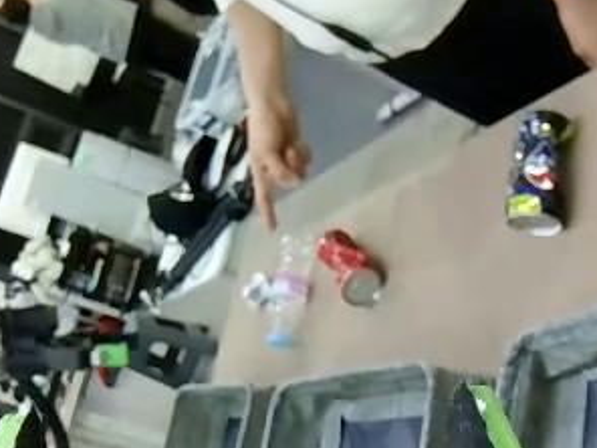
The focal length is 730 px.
the baskets at (531, 380) distance from viewpoint = 0.56 m
pixel (408, 277) depth = 0.85 m
line length the baskets at (531, 380) to pixel (347, 93) = 2.95 m
pixel (257, 313) range from camera = 1.20 m
camera-to-pixel (406, 112) distance = 2.90 m
farthest of pixel (452, 390) and pixel (156, 91) = pixel (156, 91)
pixel (347, 93) depth (from camera) = 3.41 m
pixel (162, 136) depth value = 5.32 m
